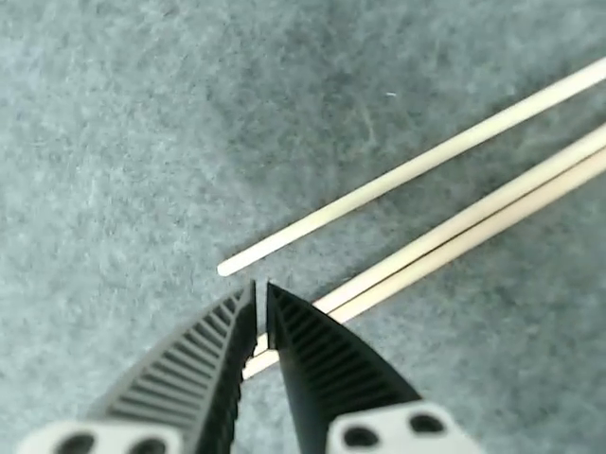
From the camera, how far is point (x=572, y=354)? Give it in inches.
5.7 in
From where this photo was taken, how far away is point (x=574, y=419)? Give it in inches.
5.8 in
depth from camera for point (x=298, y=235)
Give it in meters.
0.155 m
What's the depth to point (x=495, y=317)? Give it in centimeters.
14.6 cm
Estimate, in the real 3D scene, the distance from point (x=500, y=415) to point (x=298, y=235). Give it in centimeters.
9.5 cm
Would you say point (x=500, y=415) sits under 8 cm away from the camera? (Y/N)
N
